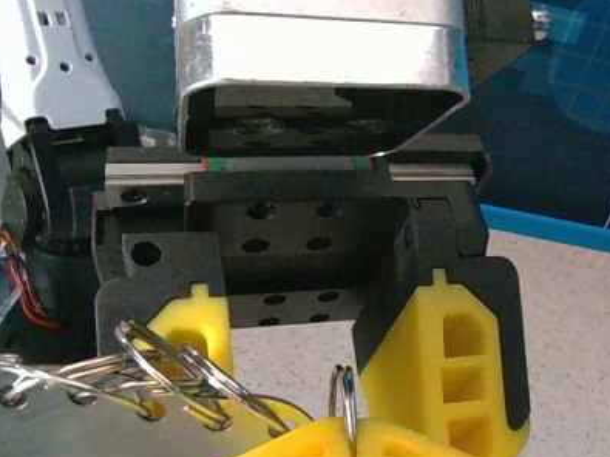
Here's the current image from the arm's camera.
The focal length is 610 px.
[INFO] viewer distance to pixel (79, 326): 43.9 centimeters
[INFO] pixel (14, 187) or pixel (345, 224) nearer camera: pixel (345, 224)
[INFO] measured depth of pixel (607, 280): 64.7 centimeters
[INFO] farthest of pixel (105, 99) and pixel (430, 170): pixel (105, 99)
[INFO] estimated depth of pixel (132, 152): 14.4 centimeters
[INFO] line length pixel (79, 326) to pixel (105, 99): 16.2 centimeters
